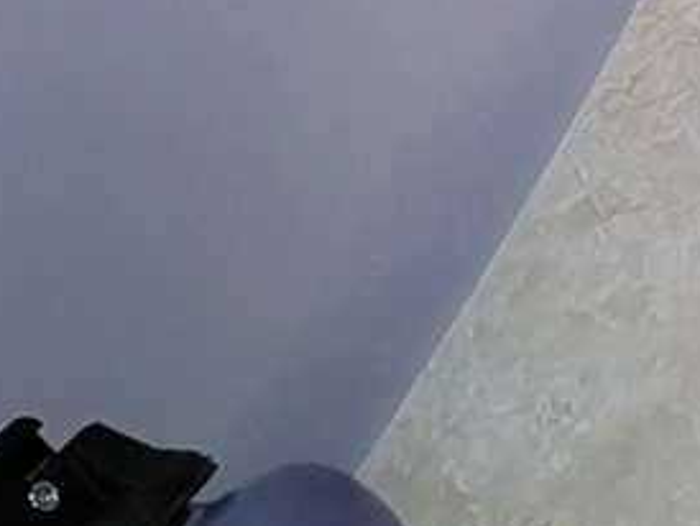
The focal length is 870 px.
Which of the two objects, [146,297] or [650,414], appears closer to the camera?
[650,414]

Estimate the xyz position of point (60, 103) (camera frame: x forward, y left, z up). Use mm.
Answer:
(510, 176, 100)

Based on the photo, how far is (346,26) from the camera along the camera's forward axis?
565 millimetres

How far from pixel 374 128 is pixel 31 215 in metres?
0.235

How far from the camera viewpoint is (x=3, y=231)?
52.0 cm

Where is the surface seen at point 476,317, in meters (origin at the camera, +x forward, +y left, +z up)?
(0.586, -0.086, -0.036)

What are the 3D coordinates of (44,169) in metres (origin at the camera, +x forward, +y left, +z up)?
(0.519, 0.189, 0.060)

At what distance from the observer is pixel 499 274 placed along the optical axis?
0.586 meters

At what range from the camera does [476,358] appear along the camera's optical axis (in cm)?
56.8

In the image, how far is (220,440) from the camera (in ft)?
2.035

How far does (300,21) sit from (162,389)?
26.7 cm

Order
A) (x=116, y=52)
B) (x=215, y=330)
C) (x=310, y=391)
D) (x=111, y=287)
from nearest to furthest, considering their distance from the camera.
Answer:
1. (x=116, y=52)
2. (x=111, y=287)
3. (x=215, y=330)
4. (x=310, y=391)

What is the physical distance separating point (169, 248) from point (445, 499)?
240mm

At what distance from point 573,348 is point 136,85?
308mm

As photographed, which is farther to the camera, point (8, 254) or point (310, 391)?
point (310, 391)

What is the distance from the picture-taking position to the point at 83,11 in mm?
500

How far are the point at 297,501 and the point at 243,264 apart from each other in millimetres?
496

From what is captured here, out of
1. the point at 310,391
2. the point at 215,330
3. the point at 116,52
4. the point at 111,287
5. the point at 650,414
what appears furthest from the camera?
the point at 310,391

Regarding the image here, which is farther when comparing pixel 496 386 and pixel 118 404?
pixel 118 404

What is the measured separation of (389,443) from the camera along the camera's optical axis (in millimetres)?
598

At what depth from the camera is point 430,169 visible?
0.617m

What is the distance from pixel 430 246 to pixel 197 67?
0.697 ft

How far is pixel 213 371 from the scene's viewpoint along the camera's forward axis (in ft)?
1.970
